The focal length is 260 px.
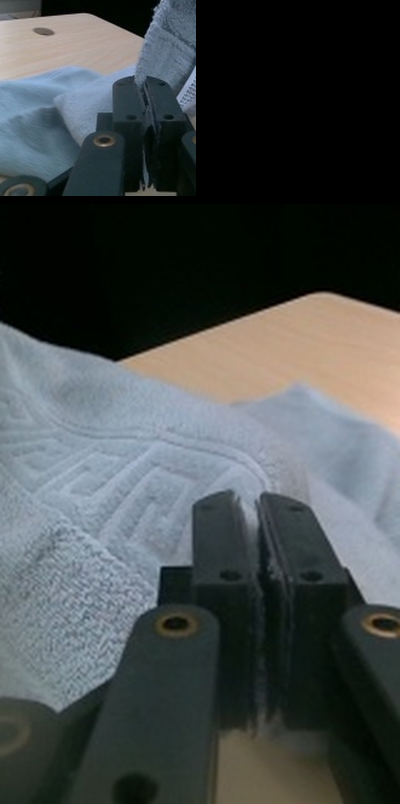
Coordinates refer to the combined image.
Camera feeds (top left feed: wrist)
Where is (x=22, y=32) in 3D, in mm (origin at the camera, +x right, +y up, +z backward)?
(-169, 149, -594)

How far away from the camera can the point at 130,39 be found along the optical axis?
715 mm

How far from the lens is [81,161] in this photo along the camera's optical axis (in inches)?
2.55

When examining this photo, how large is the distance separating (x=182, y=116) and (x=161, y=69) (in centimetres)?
6.4

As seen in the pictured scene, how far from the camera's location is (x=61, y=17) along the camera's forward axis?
0.74 meters

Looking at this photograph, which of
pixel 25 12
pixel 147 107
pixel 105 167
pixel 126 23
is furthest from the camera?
pixel 25 12

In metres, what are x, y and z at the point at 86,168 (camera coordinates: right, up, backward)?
(-0.003, -0.016, -0.062)

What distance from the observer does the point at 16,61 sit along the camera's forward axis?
0.48 m

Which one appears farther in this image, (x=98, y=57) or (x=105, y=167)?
(x=98, y=57)

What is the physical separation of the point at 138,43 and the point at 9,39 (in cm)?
33.4

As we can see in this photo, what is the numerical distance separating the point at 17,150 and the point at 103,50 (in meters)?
0.37

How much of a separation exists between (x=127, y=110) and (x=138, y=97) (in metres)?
0.01

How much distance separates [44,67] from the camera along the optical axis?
48.7 centimetres

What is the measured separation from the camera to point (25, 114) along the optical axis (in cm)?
33.6

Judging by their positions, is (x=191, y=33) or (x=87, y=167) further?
(x=191, y=33)

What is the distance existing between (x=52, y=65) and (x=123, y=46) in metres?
0.23

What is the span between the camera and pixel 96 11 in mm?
1621

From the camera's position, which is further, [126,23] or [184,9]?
[126,23]

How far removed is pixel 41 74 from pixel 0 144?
185 mm

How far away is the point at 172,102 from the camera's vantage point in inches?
3.46

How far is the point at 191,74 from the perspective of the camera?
13.9cm

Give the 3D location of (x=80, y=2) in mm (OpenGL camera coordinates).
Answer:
(-110, 608, -1657)

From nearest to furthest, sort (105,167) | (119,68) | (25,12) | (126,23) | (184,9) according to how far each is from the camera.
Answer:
(105,167)
(184,9)
(119,68)
(126,23)
(25,12)
